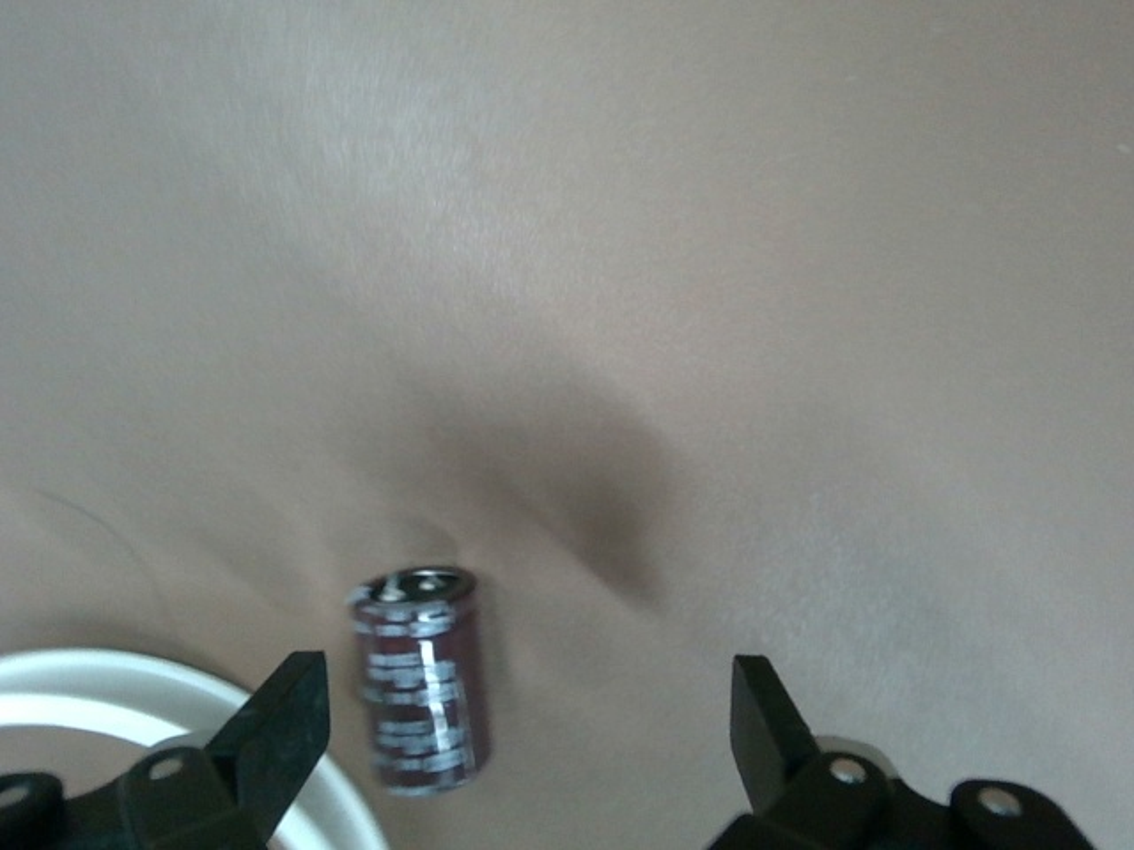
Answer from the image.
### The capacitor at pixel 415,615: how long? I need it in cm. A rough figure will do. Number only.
5

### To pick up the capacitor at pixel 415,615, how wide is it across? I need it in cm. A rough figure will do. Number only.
3

